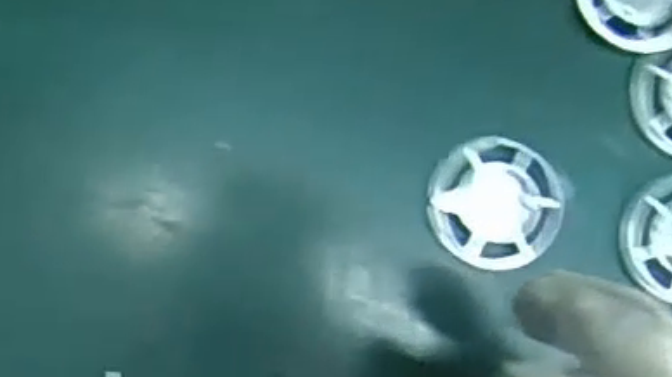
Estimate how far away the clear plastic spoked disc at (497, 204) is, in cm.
33.6
